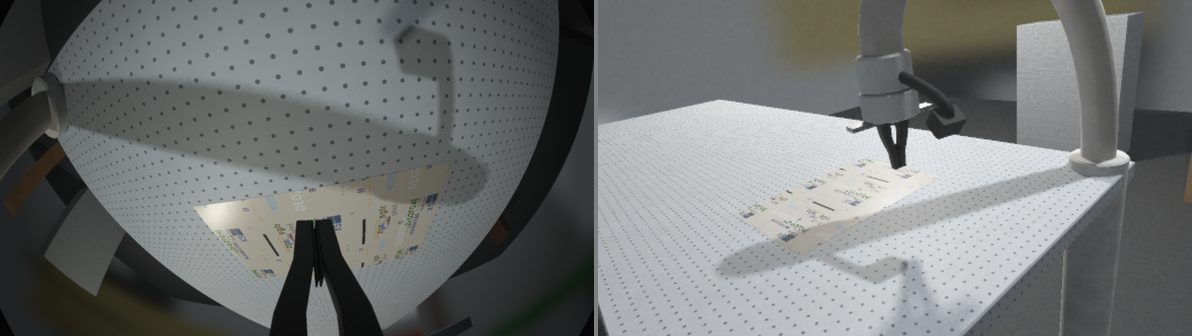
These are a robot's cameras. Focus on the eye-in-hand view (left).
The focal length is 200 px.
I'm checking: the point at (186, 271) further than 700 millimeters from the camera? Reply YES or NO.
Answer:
NO
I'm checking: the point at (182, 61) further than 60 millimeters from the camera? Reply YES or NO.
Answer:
YES
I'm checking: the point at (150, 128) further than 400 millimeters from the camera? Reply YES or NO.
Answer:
NO
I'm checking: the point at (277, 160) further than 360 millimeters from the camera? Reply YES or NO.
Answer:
NO
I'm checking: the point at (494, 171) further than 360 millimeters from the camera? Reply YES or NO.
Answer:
NO
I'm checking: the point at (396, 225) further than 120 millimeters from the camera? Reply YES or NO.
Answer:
YES
